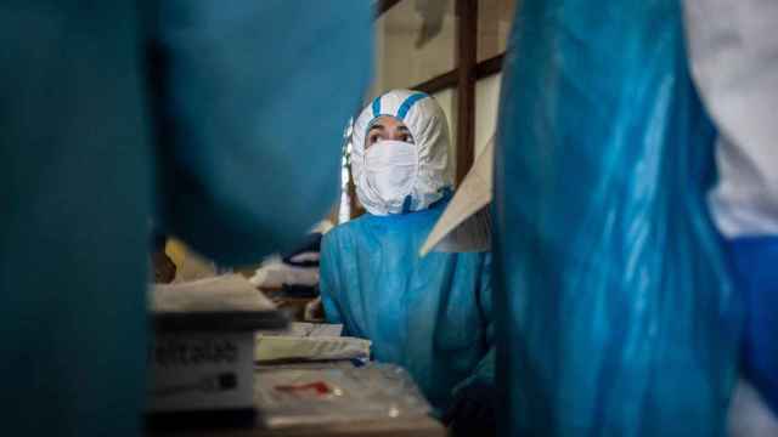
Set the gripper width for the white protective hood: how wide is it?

Side to side, the width of the white protective hood is about 0.24 metres.

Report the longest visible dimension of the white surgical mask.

The true length of the white surgical mask, not its pixel size, is 0.19 metres.

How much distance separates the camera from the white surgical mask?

Looking through the camera, the white surgical mask is about 2.90 metres away.

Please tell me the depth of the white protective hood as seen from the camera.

The white protective hood has a depth from the camera of 2.91 metres.

